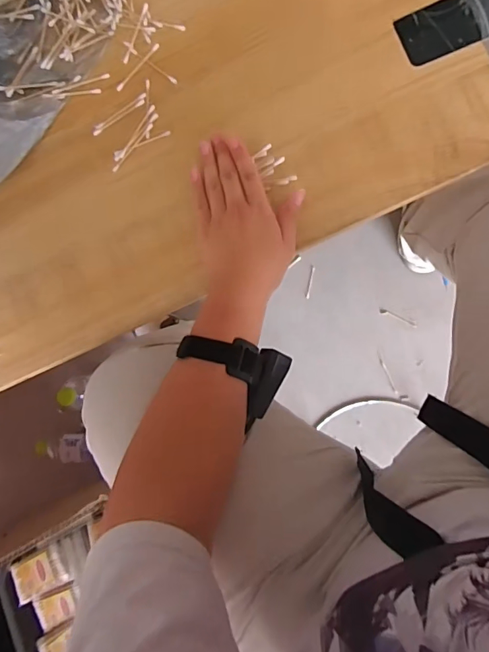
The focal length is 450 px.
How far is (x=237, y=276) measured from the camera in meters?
0.434

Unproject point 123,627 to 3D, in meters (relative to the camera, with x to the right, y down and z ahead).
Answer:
(-0.079, 0.194, 0.300)

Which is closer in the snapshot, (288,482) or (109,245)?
(288,482)

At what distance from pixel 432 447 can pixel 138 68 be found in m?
0.529

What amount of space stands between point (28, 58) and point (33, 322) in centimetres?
31.8

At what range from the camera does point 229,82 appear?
494 millimetres

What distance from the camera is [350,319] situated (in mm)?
993

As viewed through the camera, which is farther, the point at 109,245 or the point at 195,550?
the point at 109,245

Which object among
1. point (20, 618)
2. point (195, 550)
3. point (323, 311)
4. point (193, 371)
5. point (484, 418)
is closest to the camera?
point (195, 550)

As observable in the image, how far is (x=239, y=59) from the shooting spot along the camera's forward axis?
19.39 inches

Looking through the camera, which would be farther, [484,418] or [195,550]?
[484,418]

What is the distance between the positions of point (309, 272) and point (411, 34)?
1.800 ft

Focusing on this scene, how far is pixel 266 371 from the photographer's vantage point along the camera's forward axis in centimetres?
45.3

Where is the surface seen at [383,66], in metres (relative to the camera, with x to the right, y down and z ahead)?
(0.150, -0.281, 0.474)

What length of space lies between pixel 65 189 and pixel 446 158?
1.391ft

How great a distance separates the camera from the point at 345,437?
3.232 ft

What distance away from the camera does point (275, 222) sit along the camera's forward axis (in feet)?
1.508

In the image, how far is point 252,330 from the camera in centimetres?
43.6

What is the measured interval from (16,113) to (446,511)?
1.951 ft

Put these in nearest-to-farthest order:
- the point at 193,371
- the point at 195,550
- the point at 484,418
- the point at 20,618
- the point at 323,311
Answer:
the point at 195,550, the point at 193,371, the point at 484,418, the point at 20,618, the point at 323,311

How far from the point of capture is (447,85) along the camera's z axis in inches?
18.64

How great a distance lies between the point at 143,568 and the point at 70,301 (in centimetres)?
30.9

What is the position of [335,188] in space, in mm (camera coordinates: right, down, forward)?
(98, -149, 479)
